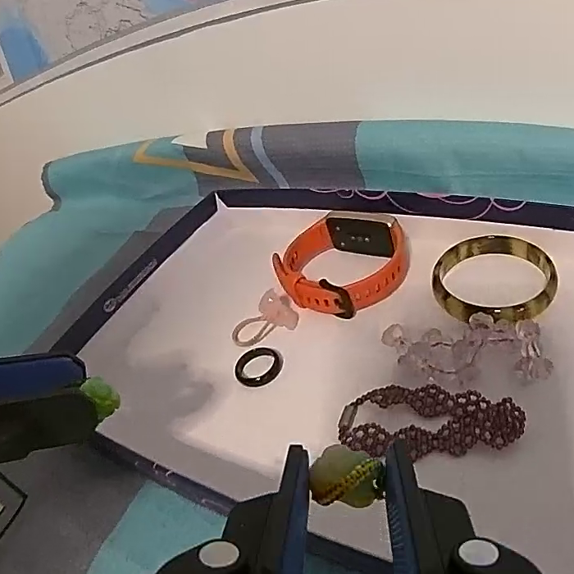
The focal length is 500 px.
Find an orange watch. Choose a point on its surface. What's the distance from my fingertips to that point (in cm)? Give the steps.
Where the fingertips would meet: at (347, 474), depth ~ 12.9 cm
Orange watch: at (356, 233), depth ~ 27.3 cm
Forward = object depth - fingertip depth = 27.3 - 12.9 = 14.4 cm
Right of the fingertips ~ 0.6 cm
Down from the fingertips ~ -9.3 cm
Straight-line distance = sqrt(forward**2 + right**2 + down**2) = sqrt(14.4**2 + 0.6**2 + (-9.3)**2) = 17.2 cm
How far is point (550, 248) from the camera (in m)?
0.24
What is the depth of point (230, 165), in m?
0.39
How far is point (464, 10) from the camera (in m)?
0.25
